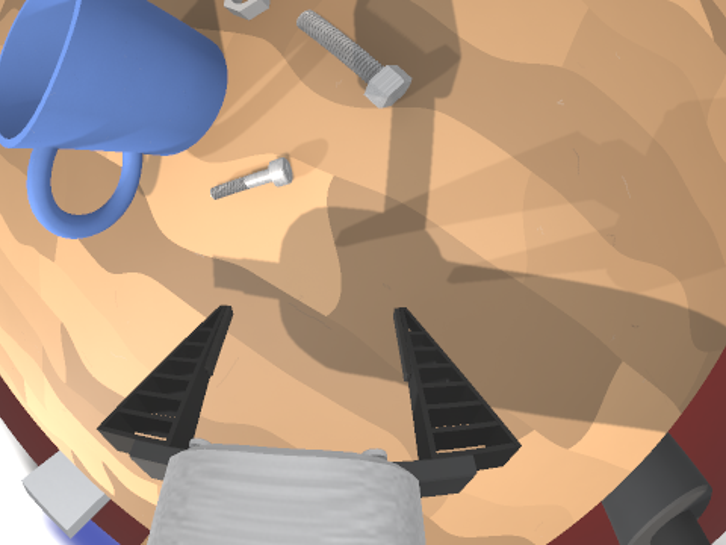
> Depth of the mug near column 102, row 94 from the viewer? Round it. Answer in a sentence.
The depth is 7 cm.
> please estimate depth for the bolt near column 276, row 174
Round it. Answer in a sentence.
I'd say 12 cm.
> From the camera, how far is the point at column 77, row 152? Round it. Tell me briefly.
Roughly 15 cm.
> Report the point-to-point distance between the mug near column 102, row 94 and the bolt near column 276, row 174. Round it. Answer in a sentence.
The distance is about 7 cm.
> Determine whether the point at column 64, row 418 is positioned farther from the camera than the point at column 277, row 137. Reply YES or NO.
YES
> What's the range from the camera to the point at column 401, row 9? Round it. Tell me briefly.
Roughly 11 cm.
